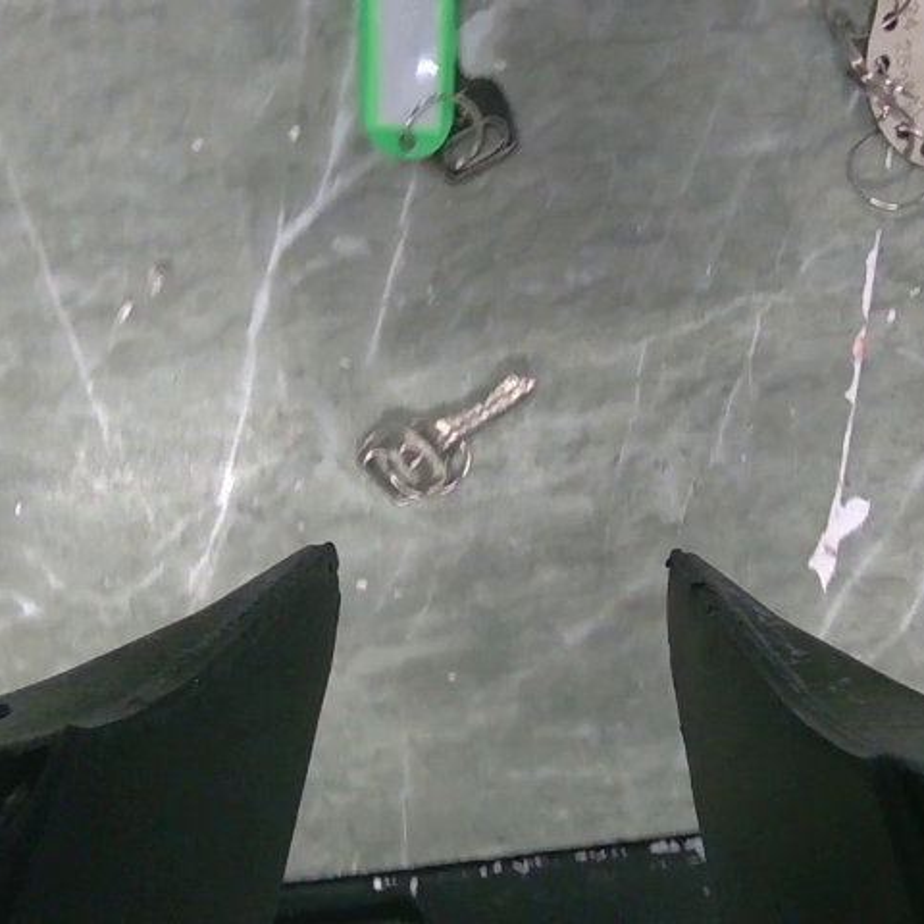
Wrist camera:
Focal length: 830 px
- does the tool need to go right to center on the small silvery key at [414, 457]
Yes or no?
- no
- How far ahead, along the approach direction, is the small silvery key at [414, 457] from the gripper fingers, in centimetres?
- around 7.0 centimetres
